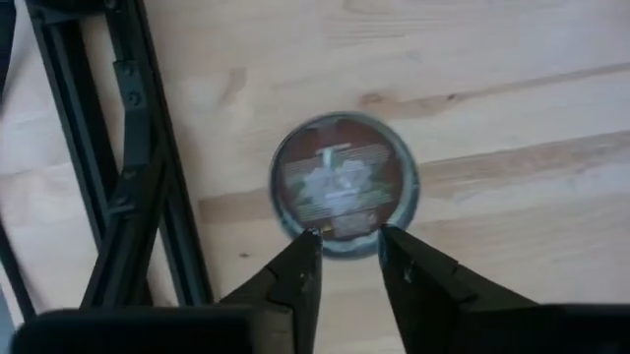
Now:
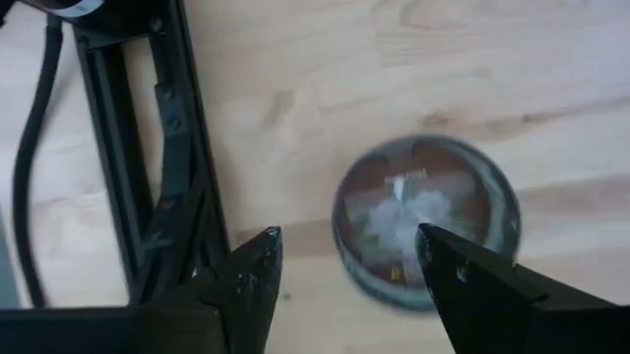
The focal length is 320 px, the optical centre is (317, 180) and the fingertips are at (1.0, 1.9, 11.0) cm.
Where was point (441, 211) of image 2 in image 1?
[363, 177]
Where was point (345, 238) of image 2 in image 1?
[284, 200]
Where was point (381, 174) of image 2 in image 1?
[312, 145]
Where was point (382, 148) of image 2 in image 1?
[311, 122]
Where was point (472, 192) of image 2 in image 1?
[387, 161]
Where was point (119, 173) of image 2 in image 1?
[84, 146]
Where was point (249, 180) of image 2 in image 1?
[208, 152]
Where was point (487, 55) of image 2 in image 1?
[418, 40]
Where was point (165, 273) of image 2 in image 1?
[131, 232]
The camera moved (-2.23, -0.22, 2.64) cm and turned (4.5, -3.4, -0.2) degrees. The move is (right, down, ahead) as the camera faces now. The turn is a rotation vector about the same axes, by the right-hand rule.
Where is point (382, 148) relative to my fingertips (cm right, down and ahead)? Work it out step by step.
Same point in image 1: (311, 122)
Lens distortion: small
Without the rotation = (311, 122) rotated by (-4.5, 3.4, 0.2) degrees = (330, 148)
Shift in x = 330 - 382 = -52 px
Pixels from centre = 330 - 317 = 13 px
Depth = (focal length × move right - pixels from centre × move ahead) / shift = (320 × (-2.23) - 13 × 2.64) / (-52) = (-713.6 - 34.32) / (-52) = -747.92 / (-52) = 14.4 cm
Right of the camera = (x - centre x) × depth / focal length = (382 - 317) × 14.4 / 320 = 2.9 cm
Down from the camera = (y - centre y) × depth / focal length = (148 - 180) × 14.4 / 320 = -1.4 cm
Offset = (right, down, depth) - fingertips = (2.9, -1.4, 14.4) - (1.0, 1.9, 11.0) = (1.9, -3.3, 3.4) cm
Is that point where the fingertips would close? no
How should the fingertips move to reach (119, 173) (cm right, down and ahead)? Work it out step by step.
Same point in image 1: (84, 146)
Lens distortion: small
Without the rotation = (84, 146) rotated by (-4.5, 3.4, 0.2) degrees = (113, 171)
Shift in x = 113 - 119 = -6 px, too small to triangulate
Depth by eye ≈ 22.3 cm
Right of the camera ≈ -14.0 cm
Down from the camera ≈ -0.5 cm
Offset = (right, down, depth) - fingertips = (-14.0, -0.5, 22.3) - (1.0, 1.9, 11.0) = (-15.0, -2.4, 11.3) cm
Is that point where the fingertips would close? no
